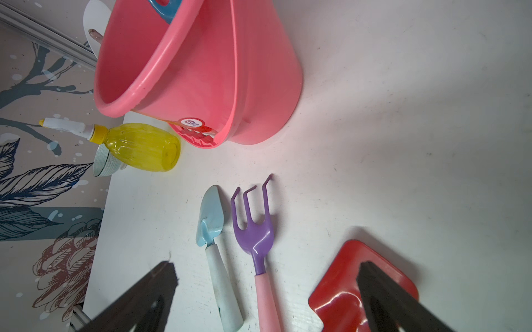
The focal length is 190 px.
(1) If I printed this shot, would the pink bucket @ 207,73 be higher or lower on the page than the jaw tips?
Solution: Higher.
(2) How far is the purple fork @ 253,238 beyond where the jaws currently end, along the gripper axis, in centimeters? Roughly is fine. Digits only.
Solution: 11
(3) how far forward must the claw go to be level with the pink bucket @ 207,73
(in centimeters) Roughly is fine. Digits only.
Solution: 10
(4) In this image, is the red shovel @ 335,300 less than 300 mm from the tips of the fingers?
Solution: Yes.
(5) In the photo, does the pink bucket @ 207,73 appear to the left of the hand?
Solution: Yes.
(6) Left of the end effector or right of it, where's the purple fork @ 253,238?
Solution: left
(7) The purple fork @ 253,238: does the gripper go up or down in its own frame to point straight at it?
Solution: down
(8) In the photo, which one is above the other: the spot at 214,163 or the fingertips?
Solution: The spot at 214,163.
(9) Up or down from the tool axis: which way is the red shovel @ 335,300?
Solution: down
